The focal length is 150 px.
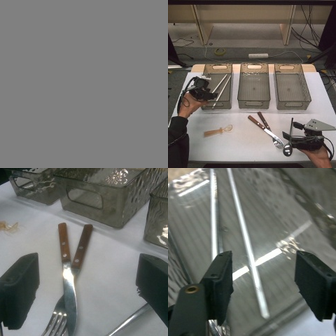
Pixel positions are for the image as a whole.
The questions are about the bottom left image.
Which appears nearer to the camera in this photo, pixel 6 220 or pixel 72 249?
pixel 72 249

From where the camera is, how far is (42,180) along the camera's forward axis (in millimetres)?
323

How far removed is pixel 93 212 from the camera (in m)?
0.284

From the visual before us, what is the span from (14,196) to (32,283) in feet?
1.407

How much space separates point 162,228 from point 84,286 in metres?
0.132

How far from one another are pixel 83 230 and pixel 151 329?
0.572 ft

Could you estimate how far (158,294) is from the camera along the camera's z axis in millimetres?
84

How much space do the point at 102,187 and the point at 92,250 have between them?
0.325 ft

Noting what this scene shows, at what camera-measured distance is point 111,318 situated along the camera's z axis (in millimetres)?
173

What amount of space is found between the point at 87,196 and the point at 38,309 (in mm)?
197

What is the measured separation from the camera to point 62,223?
29.2 cm

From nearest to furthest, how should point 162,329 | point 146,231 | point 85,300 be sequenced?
point 162,329 < point 85,300 < point 146,231

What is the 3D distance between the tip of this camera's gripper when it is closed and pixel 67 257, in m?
0.118

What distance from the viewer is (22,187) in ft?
1.251

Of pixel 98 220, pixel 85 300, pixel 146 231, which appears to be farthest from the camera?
pixel 98 220

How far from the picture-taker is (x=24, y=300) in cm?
7.3

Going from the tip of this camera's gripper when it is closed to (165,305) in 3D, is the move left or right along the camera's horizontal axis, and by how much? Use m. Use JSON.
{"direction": "right", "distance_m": 0.039}

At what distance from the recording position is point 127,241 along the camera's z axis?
0.252 metres

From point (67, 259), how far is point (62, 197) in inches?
6.11

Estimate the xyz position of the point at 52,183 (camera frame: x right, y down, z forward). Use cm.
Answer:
(-7.2, -15.9, 34.5)

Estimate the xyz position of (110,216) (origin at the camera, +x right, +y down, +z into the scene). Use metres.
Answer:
(0.044, -0.060, 0.264)

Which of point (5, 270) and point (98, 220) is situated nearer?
point (5, 270)

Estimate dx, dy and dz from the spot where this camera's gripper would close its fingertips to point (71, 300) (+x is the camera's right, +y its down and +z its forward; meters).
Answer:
(-0.016, 0.052, 0.071)

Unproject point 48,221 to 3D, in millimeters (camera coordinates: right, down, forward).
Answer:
(-76, -65, 321)

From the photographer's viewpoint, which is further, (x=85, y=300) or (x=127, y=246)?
(x=127, y=246)

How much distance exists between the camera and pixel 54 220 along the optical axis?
319 millimetres

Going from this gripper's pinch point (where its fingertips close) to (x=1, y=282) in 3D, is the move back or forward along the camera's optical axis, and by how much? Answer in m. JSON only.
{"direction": "back", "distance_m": 0.050}
